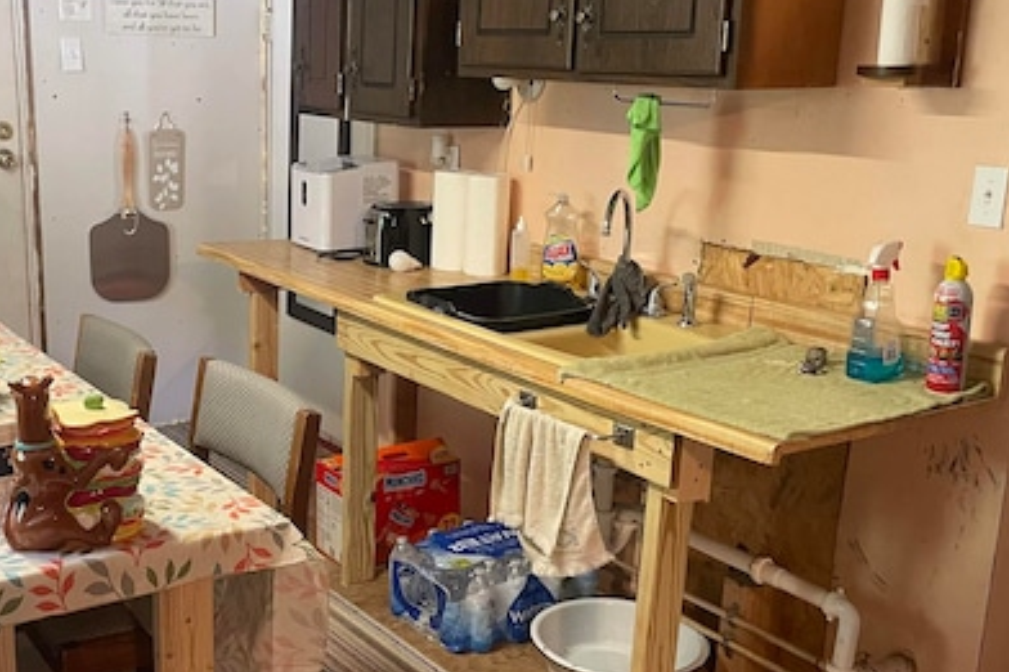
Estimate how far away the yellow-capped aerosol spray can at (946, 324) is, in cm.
230.0
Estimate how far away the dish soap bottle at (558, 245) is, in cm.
323.4
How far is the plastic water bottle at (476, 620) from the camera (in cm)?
309.2
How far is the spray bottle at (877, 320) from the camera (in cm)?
242.0
